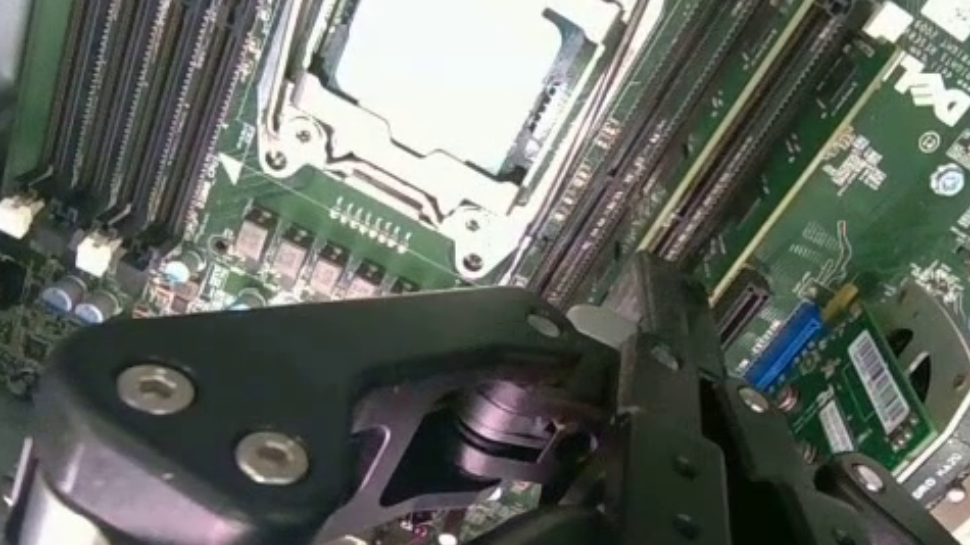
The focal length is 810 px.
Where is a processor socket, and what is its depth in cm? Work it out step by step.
Position in the image: (468, 19)
Endpoints: (284, 5), (608, 104)
Size in the image = √((608 - 284)² + (104 - 5)²) = 339 px
True size ≈ 7.8 cm
Depth = focal length · true size / size in the image = 810 · 7.8 / 339 = 18.6 cm
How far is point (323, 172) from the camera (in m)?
0.21
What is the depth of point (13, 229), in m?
0.20
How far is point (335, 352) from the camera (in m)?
0.09
